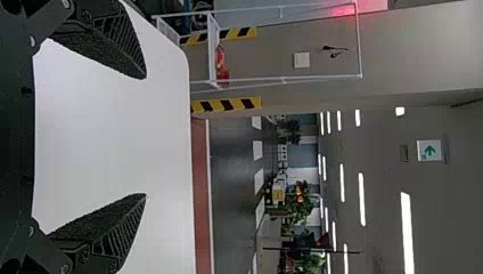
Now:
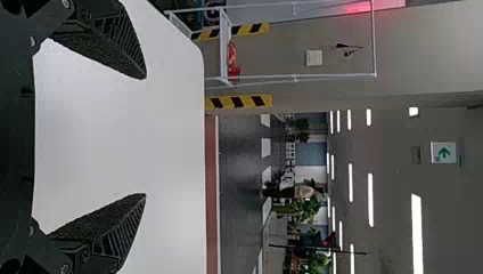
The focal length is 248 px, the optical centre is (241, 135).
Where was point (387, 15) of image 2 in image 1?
[371, 18]
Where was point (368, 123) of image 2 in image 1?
[357, 124]
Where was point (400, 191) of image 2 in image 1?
[390, 189]
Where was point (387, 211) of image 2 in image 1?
[378, 210]
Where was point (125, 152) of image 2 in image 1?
[108, 154]
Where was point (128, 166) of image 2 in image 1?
[110, 168]
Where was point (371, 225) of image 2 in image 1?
[363, 224]
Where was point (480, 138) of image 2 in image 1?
[462, 136]
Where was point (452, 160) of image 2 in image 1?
[438, 157]
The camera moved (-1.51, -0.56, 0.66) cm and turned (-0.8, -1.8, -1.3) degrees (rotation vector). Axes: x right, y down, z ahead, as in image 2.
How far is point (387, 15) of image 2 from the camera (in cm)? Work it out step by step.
Same point in image 1: (371, 18)
Lens distortion: small
Corrected for the turn = (371, 18) rotated by (0.8, 1.8, 1.3) degrees = (385, 15)
Shift in x = 385 − 387 = -2 px, too small to triangulate
Estimated depth ≈ 191.2 cm
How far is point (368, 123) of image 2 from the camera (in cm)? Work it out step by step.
Same point in image 1: (357, 124)
Lens distortion: small
Corrected for the turn = (357, 124) rotated by (0.8, 1.8, 1.3) degrees = (367, 123)
Shift in x = 367 − 368 = -1 px, too small to triangulate
Estimated depth ≈ 605.9 cm
